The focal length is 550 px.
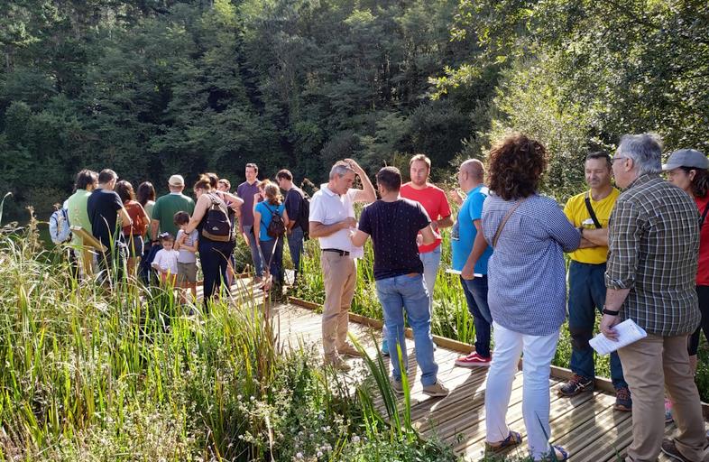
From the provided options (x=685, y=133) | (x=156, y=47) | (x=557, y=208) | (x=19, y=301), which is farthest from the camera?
(x=156, y=47)

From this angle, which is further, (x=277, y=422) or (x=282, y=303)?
(x=282, y=303)

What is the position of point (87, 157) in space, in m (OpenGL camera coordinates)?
(-16.34, 4.51, -33.53)

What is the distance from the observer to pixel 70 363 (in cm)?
293

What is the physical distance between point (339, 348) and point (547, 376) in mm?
2178

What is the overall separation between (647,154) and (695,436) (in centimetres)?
142

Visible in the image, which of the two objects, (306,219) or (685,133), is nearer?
(685,133)

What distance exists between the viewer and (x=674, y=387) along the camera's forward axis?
8.79ft

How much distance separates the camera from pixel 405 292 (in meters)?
3.66

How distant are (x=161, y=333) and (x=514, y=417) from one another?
2.27 meters

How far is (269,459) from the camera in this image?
299 centimetres

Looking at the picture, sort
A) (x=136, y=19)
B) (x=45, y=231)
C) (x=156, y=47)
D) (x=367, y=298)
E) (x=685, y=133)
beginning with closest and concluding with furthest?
1. (x=685, y=133)
2. (x=367, y=298)
3. (x=45, y=231)
4. (x=156, y=47)
5. (x=136, y=19)

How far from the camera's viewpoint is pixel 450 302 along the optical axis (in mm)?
5312

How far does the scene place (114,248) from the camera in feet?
12.1

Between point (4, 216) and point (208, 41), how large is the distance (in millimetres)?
16480

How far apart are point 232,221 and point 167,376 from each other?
3570 millimetres

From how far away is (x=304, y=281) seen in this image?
7102 mm

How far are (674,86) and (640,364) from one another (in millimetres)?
2973

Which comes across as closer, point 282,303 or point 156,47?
point 282,303

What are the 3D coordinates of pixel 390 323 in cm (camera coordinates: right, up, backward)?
(25, -64, -377)

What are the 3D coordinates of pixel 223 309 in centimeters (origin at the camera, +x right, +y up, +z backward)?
(-87, -52, -361)

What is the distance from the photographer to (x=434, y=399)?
3717 millimetres

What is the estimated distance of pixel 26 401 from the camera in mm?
2797
